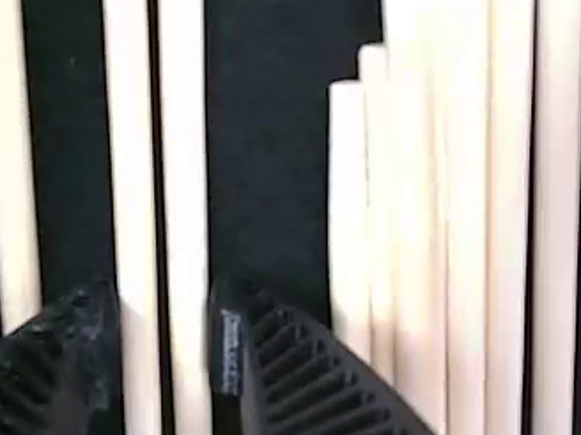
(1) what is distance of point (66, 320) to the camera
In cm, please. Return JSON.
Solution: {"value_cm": 10.8}
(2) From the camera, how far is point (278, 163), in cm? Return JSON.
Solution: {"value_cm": 11.6}
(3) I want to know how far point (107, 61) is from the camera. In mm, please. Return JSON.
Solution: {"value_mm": 107}
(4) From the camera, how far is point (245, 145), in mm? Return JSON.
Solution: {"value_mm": 114}
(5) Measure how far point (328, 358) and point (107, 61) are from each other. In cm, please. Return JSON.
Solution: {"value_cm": 5.0}
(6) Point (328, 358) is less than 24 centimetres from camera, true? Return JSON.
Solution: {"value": true}
